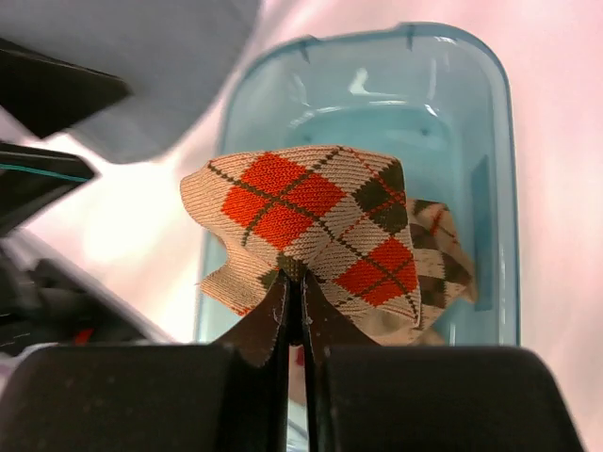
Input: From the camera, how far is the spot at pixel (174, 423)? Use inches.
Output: 1.2 inches.
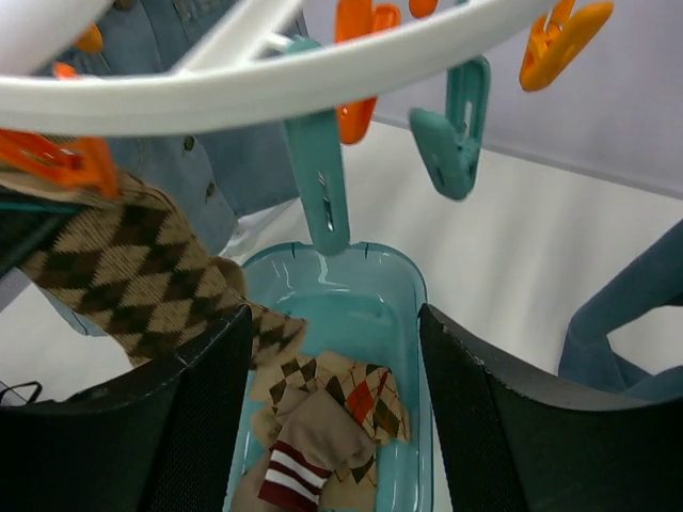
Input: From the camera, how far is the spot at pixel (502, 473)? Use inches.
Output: 3.0 inches.
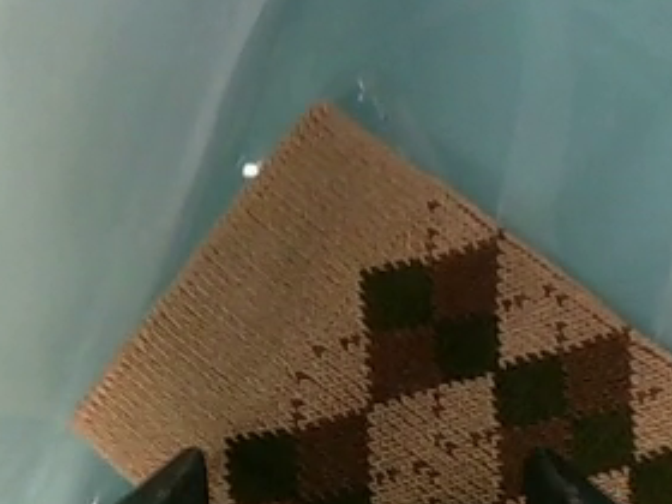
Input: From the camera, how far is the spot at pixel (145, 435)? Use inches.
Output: 6.3 inches.
